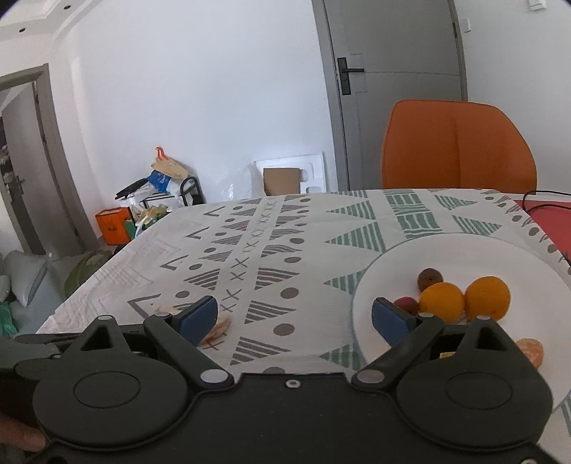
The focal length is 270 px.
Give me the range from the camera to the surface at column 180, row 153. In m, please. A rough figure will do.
1.8

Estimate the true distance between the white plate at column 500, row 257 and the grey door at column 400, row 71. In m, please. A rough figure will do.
1.5

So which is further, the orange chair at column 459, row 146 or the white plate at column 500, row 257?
orange chair

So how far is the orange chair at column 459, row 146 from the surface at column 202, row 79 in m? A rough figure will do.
1.6

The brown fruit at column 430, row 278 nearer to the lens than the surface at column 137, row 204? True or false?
True.

